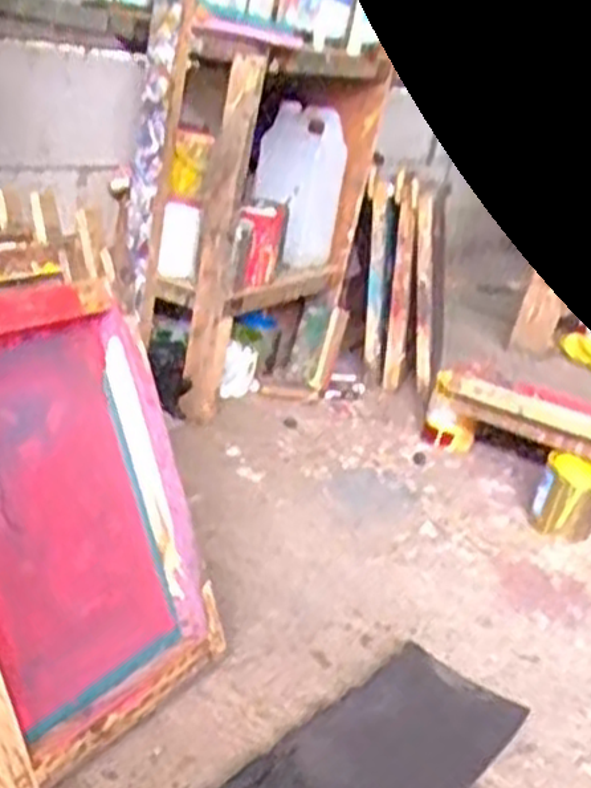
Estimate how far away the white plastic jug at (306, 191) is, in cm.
169.1
